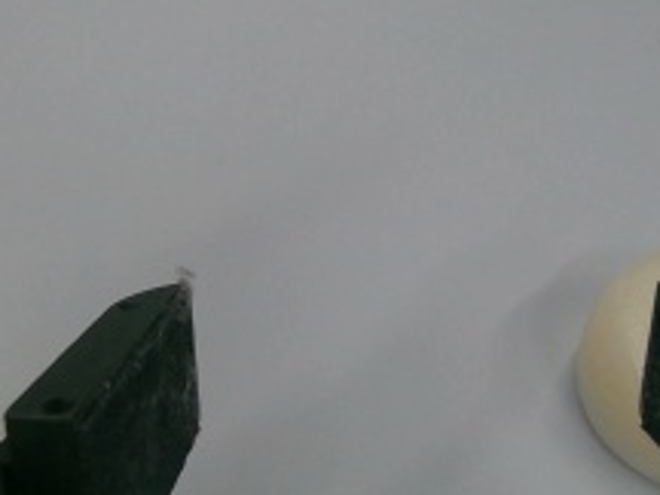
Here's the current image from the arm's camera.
1. Estimate the distance from the camera to the point at column 288, row 157.
Around 0.25 m.
2. Give me the depth of the point at column 99, row 285.
Around 0.22 m.
3. For this image, is the point at column 530, row 368 less than 0.41 m away from the camera?
Yes.
